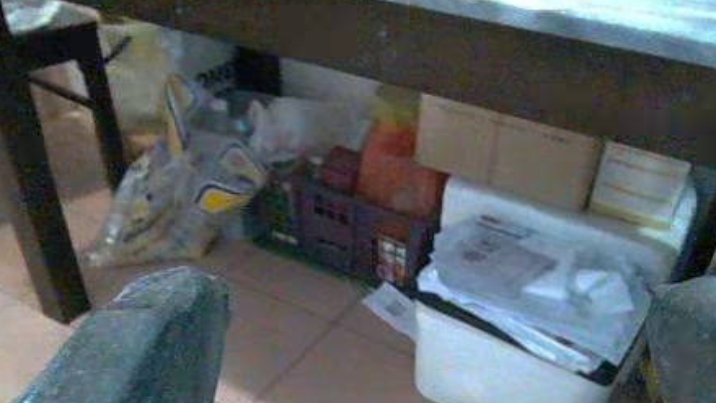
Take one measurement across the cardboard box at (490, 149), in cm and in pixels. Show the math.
True size ≈ 28.0 cm
Edges: (419, 131), (593, 177)
Size in the image = √((593 − 419)² + (177 − 131)²) = 180 px
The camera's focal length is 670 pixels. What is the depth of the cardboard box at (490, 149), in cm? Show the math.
Distance from the camera = focal length × true size / size in the image = 670 × 28.0 / 180 = 104.2 cm
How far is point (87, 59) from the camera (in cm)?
129.2
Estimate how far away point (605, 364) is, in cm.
82.1
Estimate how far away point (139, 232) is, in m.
1.28
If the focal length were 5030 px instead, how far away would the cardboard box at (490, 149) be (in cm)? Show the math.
Distance from the camera = focal length × true size / size in the image = 5030 × 28.0 / 180 = 782.4 cm
